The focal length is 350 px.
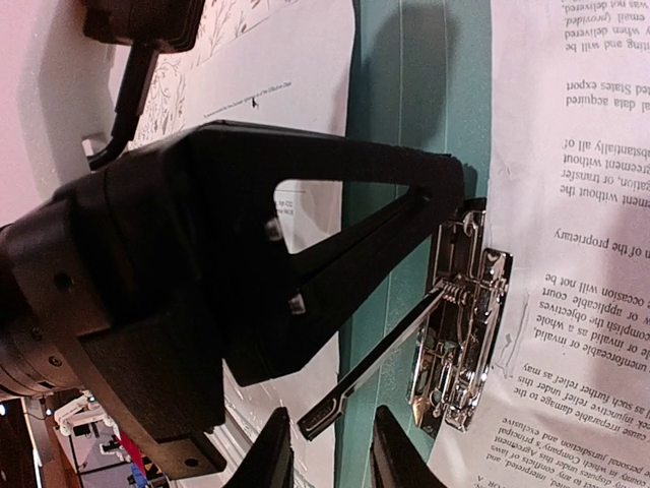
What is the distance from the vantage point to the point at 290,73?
0.175m

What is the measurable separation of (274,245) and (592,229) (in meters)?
0.088

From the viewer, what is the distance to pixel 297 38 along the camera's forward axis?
168mm

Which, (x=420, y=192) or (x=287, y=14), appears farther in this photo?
(x=287, y=14)

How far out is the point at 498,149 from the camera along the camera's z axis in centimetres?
9.9

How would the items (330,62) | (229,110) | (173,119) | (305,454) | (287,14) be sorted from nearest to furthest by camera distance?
(330,62), (287,14), (305,454), (229,110), (173,119)

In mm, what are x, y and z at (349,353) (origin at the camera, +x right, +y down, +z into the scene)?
(11, 53, 160)

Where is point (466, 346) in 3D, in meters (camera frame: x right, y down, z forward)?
(0.050, 0.037, 0.113)

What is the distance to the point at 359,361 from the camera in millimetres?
156

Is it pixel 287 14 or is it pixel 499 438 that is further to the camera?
pixel 287 14

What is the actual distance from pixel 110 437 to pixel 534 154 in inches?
178.84

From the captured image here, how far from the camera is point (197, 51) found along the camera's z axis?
0.285m

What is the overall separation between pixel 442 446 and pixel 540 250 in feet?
0.293

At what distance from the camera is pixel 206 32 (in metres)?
0.267

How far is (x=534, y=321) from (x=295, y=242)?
123mm

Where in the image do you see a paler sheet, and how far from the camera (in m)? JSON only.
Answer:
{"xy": [290, 81], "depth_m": 0.176}

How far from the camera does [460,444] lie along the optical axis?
0.115 m

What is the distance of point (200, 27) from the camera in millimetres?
279

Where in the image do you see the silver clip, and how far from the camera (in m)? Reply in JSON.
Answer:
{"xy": [462, 334], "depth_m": 0.114}
